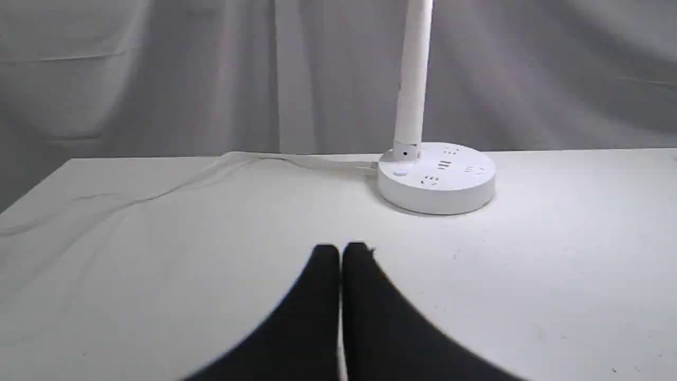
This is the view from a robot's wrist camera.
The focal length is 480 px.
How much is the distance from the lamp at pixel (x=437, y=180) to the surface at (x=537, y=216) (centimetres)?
11.6
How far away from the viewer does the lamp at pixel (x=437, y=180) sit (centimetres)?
55.8
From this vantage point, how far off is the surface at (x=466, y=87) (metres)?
1.510
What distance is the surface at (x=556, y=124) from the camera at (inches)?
61.7
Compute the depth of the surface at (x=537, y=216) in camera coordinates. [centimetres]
53.7
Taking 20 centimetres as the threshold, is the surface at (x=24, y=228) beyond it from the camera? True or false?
True.
